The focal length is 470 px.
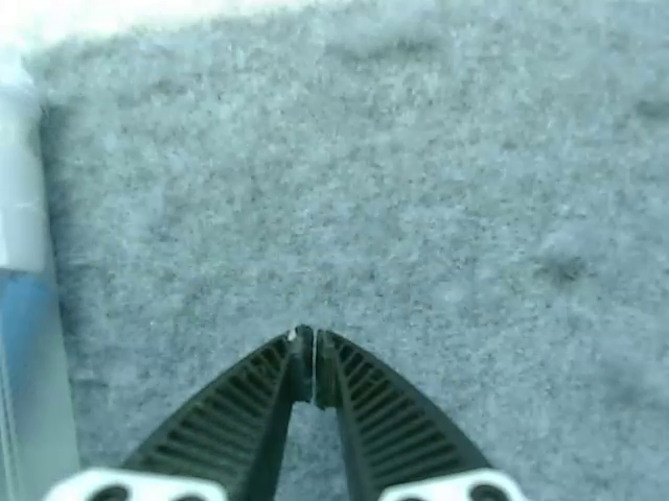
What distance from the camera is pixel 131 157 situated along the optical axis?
148 mm

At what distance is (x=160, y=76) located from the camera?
0.15 metres

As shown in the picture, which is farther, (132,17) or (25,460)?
(132,17)

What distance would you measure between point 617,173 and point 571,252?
0.03 m

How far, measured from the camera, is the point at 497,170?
0.15 metres

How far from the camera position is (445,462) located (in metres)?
0.08

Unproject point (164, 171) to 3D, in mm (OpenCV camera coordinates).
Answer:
(-57, -25, 148)

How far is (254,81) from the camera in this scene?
0.15 meters

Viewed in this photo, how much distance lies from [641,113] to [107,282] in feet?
0.57

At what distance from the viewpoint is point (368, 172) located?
14.7 cm

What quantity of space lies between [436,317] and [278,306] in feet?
0.15

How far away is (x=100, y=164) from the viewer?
148 millimetres

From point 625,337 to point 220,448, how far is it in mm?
117

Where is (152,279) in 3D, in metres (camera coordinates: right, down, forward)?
(-0.058, 0.009, 0.143)

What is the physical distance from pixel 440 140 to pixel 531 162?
29 mm

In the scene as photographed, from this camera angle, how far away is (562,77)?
0.15 m

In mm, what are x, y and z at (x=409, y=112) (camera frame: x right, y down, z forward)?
(20, -44, 149)

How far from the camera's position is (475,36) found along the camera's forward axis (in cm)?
15.3

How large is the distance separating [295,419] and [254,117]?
9.3 cm
